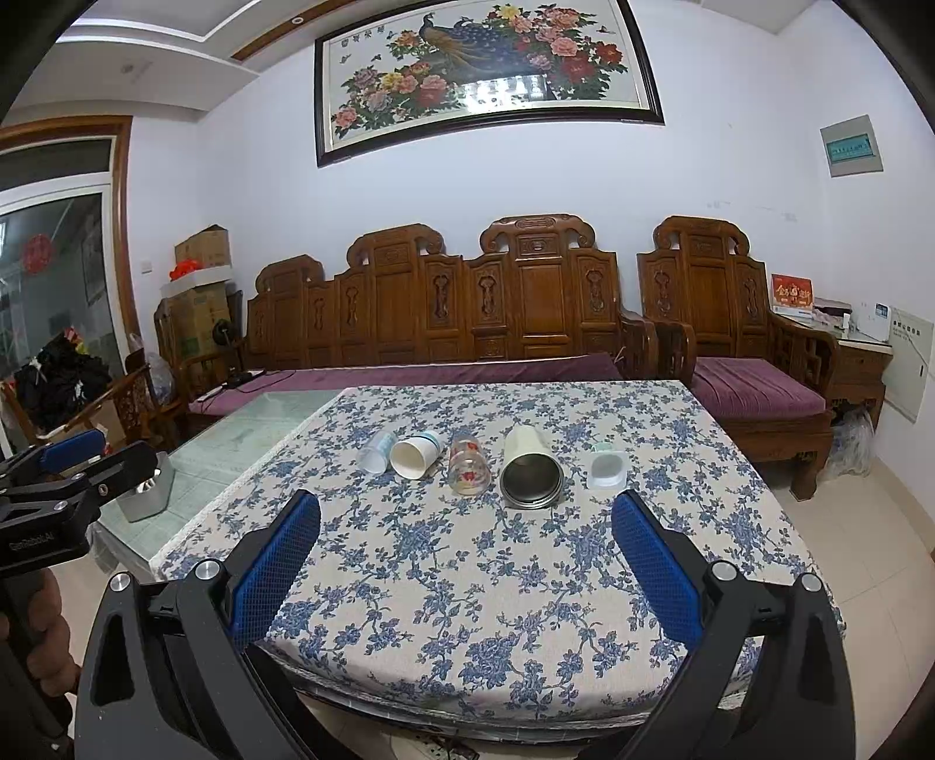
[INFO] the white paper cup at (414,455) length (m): 0.096
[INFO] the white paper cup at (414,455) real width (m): 0.062
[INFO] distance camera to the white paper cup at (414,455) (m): 0.590
